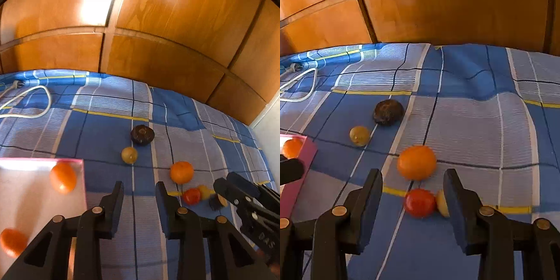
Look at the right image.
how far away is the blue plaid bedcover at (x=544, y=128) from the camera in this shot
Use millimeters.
212 mm.

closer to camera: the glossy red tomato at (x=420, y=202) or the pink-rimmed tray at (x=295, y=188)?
The glossy red tomato.

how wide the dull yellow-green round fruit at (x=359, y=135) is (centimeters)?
2.9 cm.

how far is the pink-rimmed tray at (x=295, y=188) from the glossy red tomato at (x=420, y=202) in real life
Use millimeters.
165 mm.

